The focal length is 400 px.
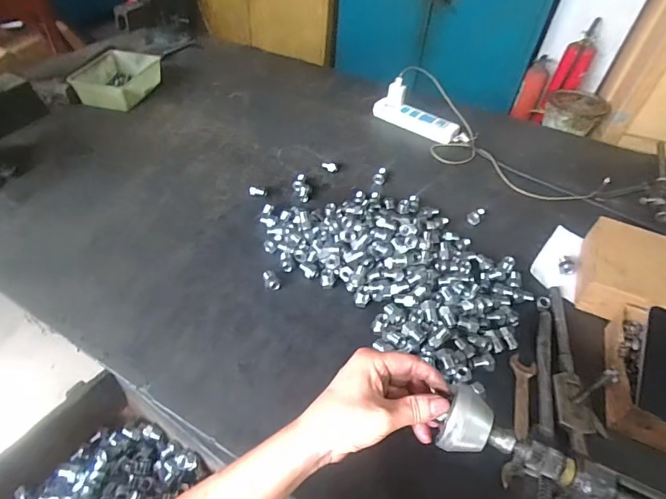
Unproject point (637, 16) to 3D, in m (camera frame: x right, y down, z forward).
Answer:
(1.413, -1.084, 1.958)

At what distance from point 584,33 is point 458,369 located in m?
2.275

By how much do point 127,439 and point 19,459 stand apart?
0.136 meters

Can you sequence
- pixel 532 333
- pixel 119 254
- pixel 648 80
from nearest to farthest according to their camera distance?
1. pixel 532 333
2. pixel 119 254
3. pixel 648 80

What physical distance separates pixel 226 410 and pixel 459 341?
32.0cm

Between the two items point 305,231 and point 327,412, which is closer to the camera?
point 327,412

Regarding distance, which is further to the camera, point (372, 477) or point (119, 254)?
point (119, 254)

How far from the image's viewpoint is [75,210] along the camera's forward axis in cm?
68.1

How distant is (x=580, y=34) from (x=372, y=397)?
2450 millimetres

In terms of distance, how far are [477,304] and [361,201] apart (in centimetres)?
28.7

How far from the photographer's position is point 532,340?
1.905 feet

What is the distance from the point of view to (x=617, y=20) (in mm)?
2013

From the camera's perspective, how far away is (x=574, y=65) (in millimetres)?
2164

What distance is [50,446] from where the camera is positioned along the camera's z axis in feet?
1.839

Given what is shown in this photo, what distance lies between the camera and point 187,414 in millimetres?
481

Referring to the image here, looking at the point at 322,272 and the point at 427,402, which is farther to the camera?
the point at 322,272

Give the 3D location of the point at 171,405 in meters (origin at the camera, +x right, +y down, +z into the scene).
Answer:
(-0.201, 0.194, 0.487)

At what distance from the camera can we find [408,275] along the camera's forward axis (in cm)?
60.1

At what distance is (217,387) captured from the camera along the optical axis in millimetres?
516

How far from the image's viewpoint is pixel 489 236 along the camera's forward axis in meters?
0.732

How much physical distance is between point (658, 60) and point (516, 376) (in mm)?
1941

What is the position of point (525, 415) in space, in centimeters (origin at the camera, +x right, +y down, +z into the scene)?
(23.2, 20.2, 50.2)

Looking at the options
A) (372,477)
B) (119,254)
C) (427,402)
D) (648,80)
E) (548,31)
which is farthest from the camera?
(548,31)
